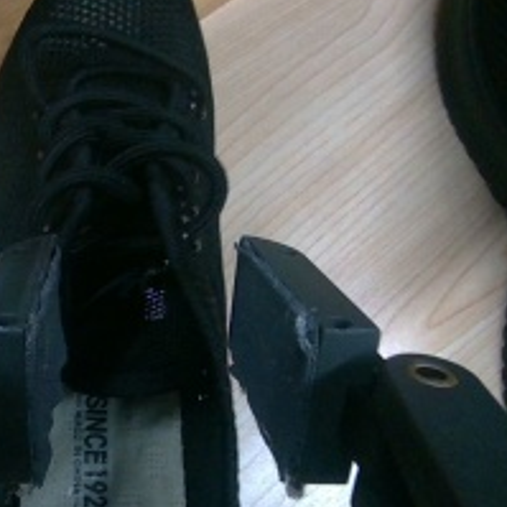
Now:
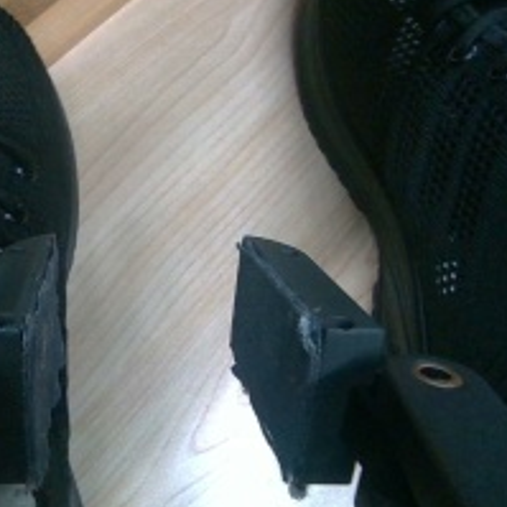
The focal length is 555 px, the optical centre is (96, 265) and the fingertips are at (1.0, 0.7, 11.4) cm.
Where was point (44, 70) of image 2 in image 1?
[197, 20]
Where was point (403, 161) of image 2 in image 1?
out of view
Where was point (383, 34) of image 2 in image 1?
out of view
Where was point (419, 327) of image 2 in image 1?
out of view
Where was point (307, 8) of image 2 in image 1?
out of view
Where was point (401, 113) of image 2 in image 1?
out of view
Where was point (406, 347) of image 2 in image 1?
out of view
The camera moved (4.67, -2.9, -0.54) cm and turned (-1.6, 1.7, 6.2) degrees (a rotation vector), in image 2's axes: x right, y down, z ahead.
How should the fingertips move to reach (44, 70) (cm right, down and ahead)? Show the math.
Match in image 1: (197, 20)
Lens distortion: small
Without the rotation = (197, 20) rotated by (1.6, -1.7, -6.2) degrees = (153, -6)
Shift in x = 153 − 44 = 109 px
Pixels from centre = 153 − 96 = 57 px
Depth = (focal length × move right − pixels from centre × move ahead) ÷ shift = (555 × 4.67 − 57 × (-0.54)) ÷ 109 = (2591.85 − (-30.78)) ÷ 109 = 2622.63 ÷ 109 = 24.1 cm
Right of the camera = (x − centre x) × depth ÷ focal length = (44 − 96) × 24.1 ÷ 555 = -2.3 cm
Down from the camera = (y − centre y) × depth ÷ focal length = (70 − 265) × 24.1 ÷ 555 = -8.5 cm
Offset = (right, down, depth) − fingertips = (-2.3, -8.5, 24.1) − (1.0, 0.7, 11.4) = (-3.3, -9.2, 12.7) cm
Between the fingers? no
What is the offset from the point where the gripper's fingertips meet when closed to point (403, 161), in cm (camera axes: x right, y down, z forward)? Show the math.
Match in image 1: out of view, so can't triangulate
Depth ≈ 20.7 cm
Right of the camera = (x − centre x) × depth ÷ focal length = (403 − 96) × 20.7 ÷ 555 = 11.5 cm
Down from the camera = (y − centre y) × depth ÷ focal length = (161 − 265) × 20.7 ÷ 555 = -3.9 cm
Offset = (right, down, depth) − fingertips = (11.5, -3.9, 20.7) − (1.0, 0.7, 11.4) = (10.5, -4.6, 9.3) cm
Between the fingers? no
